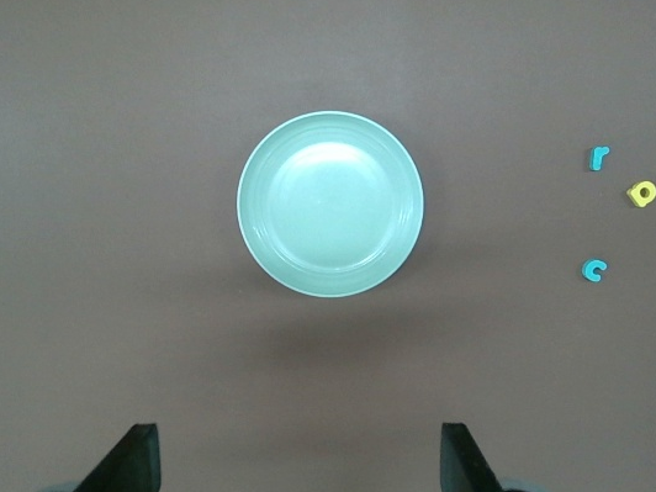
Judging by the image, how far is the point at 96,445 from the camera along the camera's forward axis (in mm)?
586

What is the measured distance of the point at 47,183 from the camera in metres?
0.533

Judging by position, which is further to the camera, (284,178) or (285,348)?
(285,348)

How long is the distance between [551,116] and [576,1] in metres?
0.116

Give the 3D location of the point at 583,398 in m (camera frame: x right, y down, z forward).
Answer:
(0.306, 0.183, 0.562)

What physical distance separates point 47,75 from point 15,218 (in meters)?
0.163

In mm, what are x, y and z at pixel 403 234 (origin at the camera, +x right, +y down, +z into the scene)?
(82, -12, 515)

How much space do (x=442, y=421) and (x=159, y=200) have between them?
1.374ft

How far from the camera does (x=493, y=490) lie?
0.370 ft

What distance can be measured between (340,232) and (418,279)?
0.341ft

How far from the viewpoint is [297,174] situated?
0.518 metres

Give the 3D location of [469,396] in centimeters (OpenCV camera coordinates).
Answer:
(16.8, 17.9, 56.4)

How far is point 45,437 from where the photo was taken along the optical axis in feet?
1.921

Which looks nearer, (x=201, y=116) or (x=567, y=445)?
(x=201, y=116)

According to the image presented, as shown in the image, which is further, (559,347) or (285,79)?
(559,347)

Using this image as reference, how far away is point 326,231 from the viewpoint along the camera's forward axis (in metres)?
0.528

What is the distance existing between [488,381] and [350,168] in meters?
0.299

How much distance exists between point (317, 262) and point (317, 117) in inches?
6.10

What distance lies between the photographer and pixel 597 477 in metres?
0.579

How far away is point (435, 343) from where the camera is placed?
55.4 cm

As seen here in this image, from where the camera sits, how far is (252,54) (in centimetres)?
50.6
